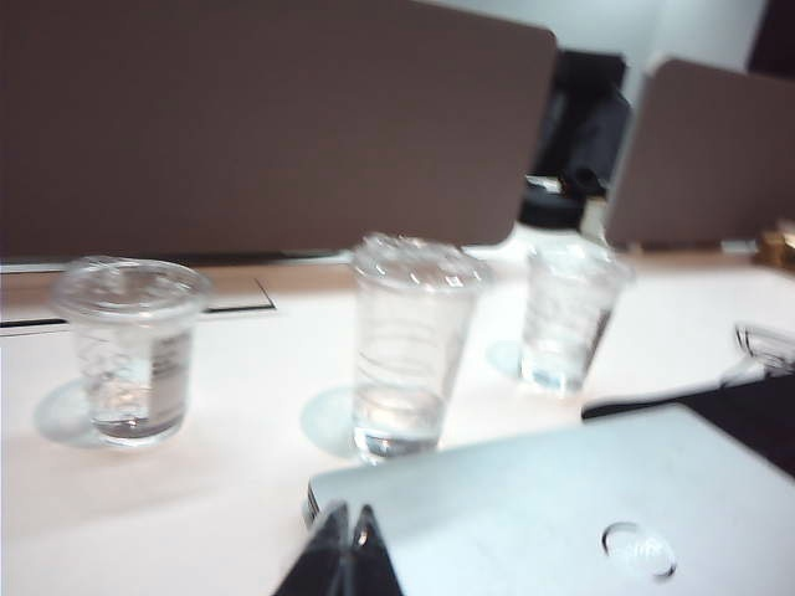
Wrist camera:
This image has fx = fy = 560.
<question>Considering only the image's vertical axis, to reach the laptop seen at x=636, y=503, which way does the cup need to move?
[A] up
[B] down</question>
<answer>B</answer>
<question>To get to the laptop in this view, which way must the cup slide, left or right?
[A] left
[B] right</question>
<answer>B</answer>
